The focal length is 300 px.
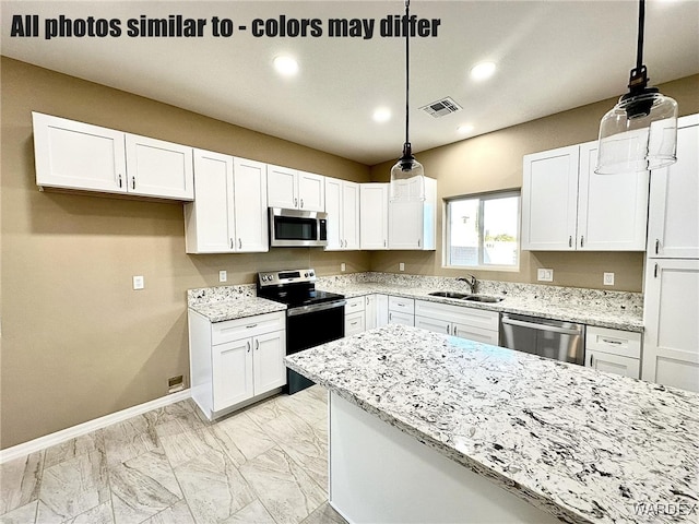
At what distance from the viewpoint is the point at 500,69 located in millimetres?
2154

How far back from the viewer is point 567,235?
2.63m

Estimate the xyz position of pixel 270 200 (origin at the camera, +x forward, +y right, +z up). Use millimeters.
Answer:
(3131, -833, 649)

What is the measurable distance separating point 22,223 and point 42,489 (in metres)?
1.73

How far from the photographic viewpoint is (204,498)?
176cm

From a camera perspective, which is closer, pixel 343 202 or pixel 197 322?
pixel 197 322

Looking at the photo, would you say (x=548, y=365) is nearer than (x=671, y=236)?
Yes

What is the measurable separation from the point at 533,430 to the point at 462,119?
294 cm

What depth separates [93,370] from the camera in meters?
2.38

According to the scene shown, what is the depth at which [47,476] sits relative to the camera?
1922mm

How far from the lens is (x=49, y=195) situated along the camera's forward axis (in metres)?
2.18

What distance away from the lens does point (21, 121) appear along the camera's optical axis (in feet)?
6.79

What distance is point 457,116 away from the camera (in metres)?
2.94

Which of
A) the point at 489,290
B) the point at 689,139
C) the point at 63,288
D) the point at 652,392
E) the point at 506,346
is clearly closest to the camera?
the point at 652,392

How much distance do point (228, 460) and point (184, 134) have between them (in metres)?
2.77

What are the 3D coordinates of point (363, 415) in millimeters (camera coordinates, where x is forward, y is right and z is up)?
(1367, 63, -705)

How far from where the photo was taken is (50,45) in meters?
1.90

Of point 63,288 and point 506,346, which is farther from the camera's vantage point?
point 506,346

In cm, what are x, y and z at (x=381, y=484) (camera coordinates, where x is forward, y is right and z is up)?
(130, 14, -97)

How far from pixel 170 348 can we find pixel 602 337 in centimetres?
364

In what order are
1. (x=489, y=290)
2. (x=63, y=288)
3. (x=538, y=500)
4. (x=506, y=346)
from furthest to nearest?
(x=489, y=290), (x=506, y=346), (x=63, y=288), (x=538, y=500)

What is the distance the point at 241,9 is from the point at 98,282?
7.34ft

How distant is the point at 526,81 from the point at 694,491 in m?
2.59
